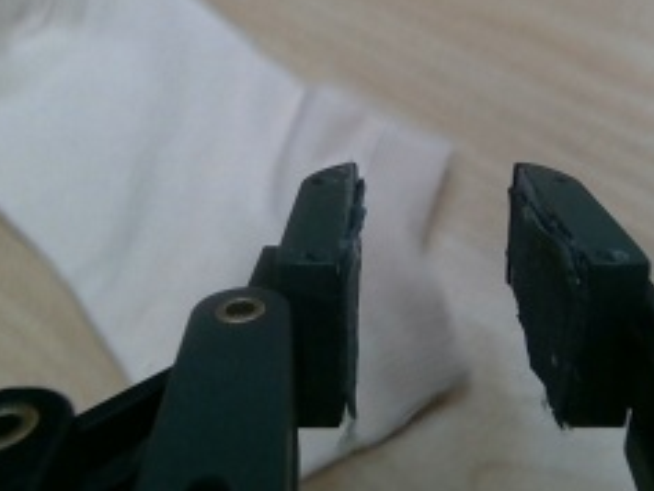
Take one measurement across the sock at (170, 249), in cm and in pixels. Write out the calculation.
True span ≈ 9.0 cm
Edges: (111, 349), (280, 67)
Span in the image = √((280 - 111)² + (349 - 67)²) = 329 px
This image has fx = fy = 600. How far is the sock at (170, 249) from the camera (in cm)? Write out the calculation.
Distance from the camera = focal length × true span / span in the image = 600 × 9.0 / 329 = 16.4 cm
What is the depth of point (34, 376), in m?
0.135
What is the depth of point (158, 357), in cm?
13.6
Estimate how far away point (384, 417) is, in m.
0.126
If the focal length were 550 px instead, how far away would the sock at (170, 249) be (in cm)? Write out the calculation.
Distance from the camera = focal length × true span / span in the image = 550 × 9.0 / 329 = 15.0 cm
